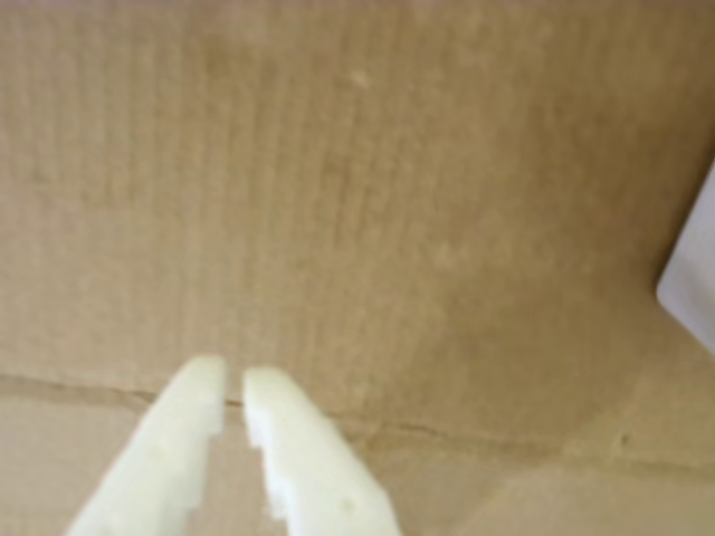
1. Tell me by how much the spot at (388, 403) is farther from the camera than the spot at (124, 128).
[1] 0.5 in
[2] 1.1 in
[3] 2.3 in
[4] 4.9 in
2
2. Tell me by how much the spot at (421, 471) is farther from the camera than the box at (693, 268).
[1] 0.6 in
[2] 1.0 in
2
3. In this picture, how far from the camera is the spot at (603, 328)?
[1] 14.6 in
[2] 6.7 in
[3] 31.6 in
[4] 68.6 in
2
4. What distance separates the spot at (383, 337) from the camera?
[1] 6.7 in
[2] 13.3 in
1
